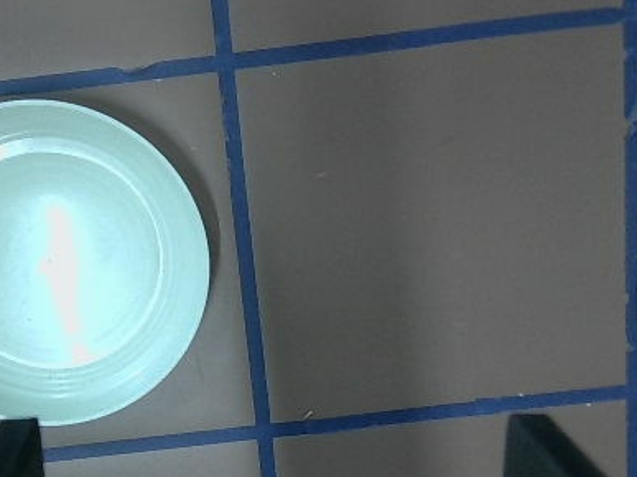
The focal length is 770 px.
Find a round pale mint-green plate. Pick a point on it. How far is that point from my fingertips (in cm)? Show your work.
Where the fingertips would meet: pixel (272, 432), depth ≈ 15.9 cm
Round pale mint-green plate: pixel (41, 244), depth ≈ 47.1 cm
Forward = object depth − fingertip depth = 47.1 − 15.9 = 31.2 cm
Right of the fingertips ≈ -11.9 cm
Down from the fingertips ≈ -4.0 cm
Distance = √(forward² + right² + down²) = √(31.2² + (-11.9)² + (-4.0)²) = 33.6 cm
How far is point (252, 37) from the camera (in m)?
0.454
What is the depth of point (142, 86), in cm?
46.0
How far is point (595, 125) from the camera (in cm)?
46.3
